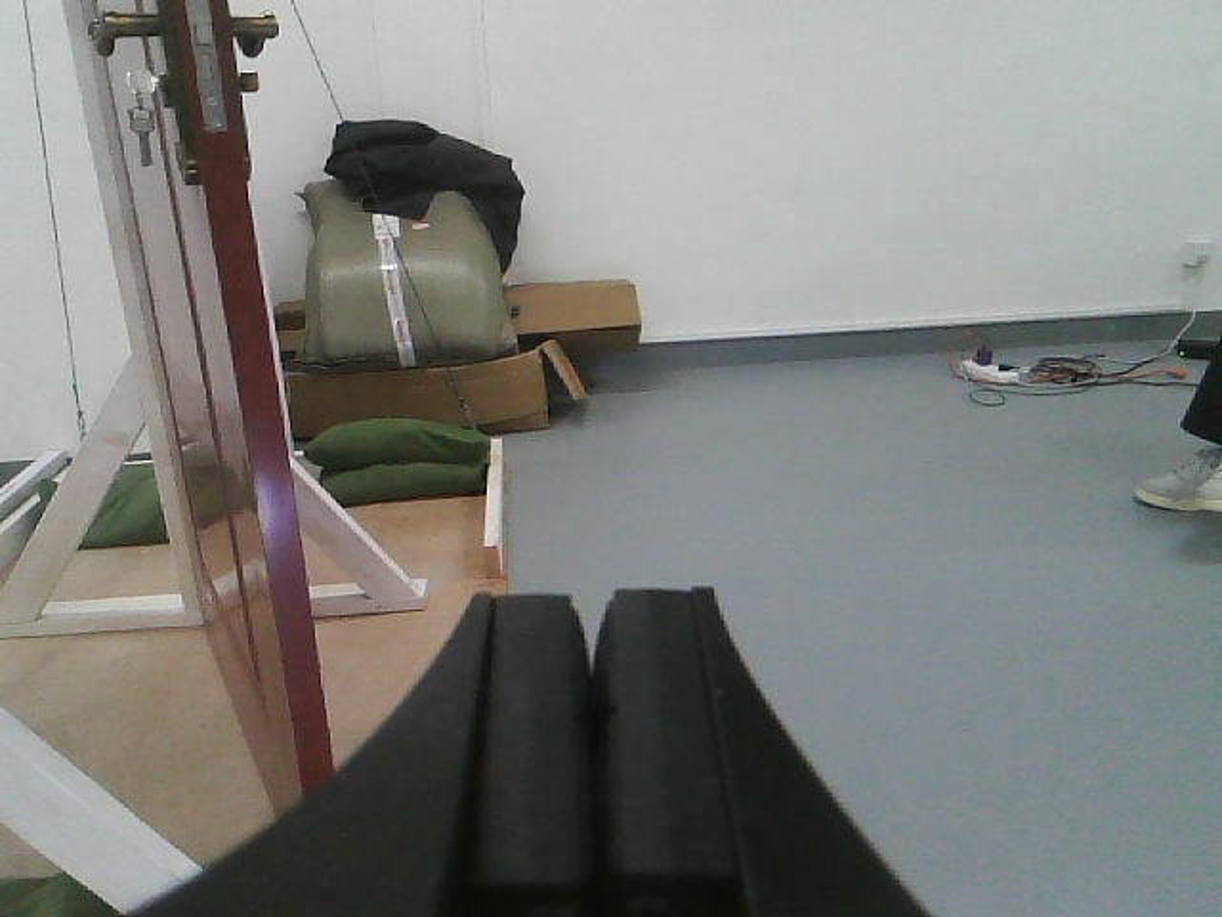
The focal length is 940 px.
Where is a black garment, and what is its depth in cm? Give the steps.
Pixel: (392, 163)
Endpoints: (335, 139), (519, 220)
Size in pixels = √((519 − 335)² + (220 − 139)²) = 201 px
Physical size ≈ 61.0 cm
Distance = focal length × physical size / size in pixels = 940 × 61.0 / 201 = 285.3 cm
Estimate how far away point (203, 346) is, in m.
1.097
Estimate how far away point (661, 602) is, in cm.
12.8
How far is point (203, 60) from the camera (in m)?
0.844
